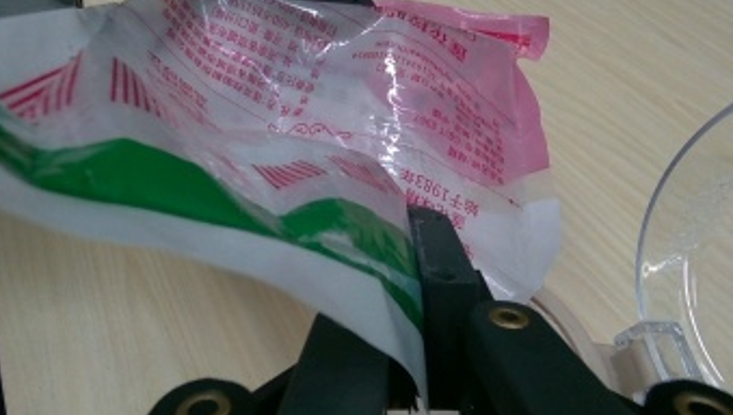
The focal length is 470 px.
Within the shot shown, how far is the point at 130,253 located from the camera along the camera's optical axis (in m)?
0.249

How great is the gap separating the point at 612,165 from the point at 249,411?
0.294 metres

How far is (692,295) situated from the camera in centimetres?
24.1

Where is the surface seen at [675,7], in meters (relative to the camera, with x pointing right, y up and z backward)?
(0.258, 0.167, -0.395)

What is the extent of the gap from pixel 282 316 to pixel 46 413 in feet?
0.359

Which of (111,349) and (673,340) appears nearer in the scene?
(673,340)

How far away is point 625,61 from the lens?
0.351m

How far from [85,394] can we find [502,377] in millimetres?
215

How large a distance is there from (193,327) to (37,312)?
8.0 centimetres

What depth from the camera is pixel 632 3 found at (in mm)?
397

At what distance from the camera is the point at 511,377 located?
0.059m

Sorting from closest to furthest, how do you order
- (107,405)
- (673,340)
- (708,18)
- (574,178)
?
(673,340) < (107,405) < (574,178) < (708,18)

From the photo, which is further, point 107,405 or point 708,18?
point 708,18

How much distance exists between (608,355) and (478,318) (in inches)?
3.15

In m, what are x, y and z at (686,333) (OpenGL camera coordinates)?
(0.156, -0.062, -0.229)

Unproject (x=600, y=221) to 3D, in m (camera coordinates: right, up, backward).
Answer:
(0.132, -0.008, -0.267)

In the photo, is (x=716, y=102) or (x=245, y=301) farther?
(x=716, y=102)

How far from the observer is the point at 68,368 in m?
0.213

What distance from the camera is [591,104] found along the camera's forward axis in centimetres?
32.3

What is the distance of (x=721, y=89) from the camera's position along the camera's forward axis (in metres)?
0.335

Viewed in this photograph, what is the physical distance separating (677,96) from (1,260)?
1.425 feet

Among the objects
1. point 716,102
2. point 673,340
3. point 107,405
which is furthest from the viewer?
point 716,102

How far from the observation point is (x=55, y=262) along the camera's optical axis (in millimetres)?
246
